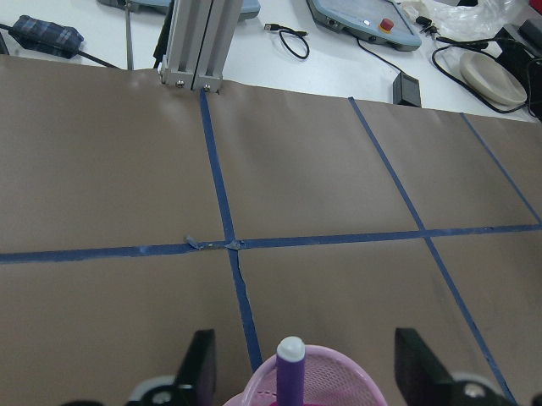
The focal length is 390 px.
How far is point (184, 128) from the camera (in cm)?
43.5
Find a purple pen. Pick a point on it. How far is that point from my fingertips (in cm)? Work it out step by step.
Where the fingertips would meet: at (303, 345), depth ≈ 16.0 cm
Purple pen: at (290, 350), depth ≈ 20.2 cm
Ahead = object depth - fingertip depth = 20.2 - 16.0 = 4.2 cm
Right of the fingertips ≈ -0.3 cm
Down from the fingertips ≈ 1.8 cm
Straight-line distance = √(ahead² + right² + down²) = √(4.2² + (-0.3)² + 1.8²) = 4.6 cm
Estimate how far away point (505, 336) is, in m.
0.420
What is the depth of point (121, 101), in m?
0.427
